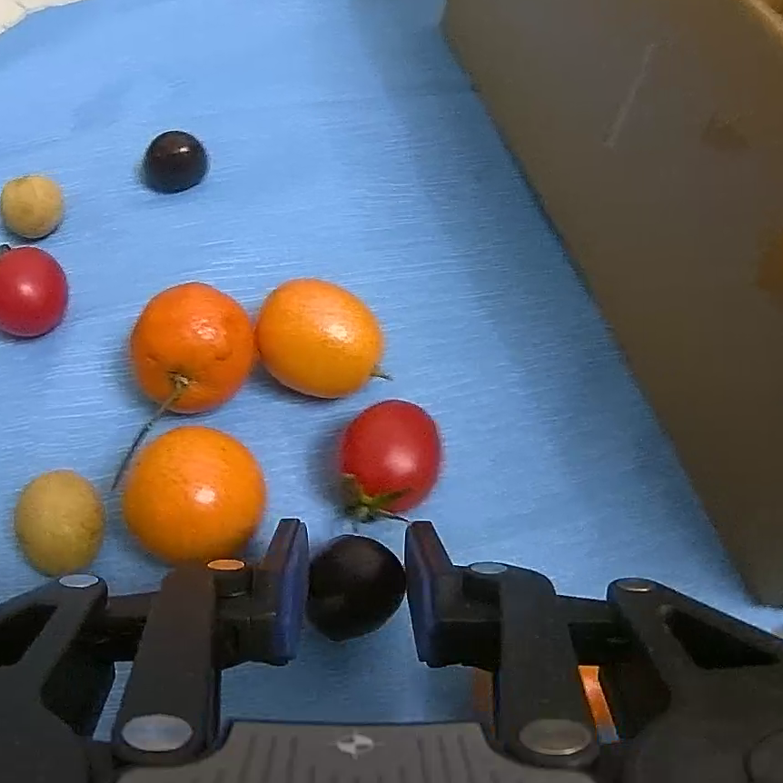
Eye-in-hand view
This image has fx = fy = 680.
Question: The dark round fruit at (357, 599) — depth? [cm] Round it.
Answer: It's about 14 centimeters away.

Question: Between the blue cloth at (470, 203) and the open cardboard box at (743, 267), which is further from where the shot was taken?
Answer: It would be the blue cloth.

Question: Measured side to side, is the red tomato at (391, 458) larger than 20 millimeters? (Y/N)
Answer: Y

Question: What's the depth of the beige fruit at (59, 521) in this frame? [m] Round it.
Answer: The beige fruit at (59, 521) sits about 0.17 meters away.

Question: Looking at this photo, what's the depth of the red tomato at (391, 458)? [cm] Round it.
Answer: 19 centimeters.

